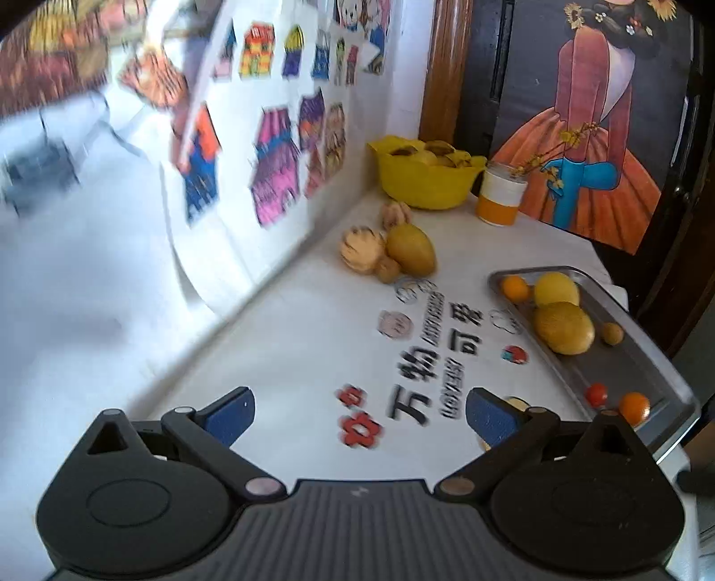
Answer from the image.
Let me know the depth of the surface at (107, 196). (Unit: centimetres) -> Around 13.2 cm
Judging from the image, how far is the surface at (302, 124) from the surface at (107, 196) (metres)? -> Around 0.214 m
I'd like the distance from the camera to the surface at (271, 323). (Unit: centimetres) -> Around 29.3 cm
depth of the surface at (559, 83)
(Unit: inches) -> Around 23.5 in
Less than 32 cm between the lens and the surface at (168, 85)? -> Yes
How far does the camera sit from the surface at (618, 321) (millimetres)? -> Around 354 mm
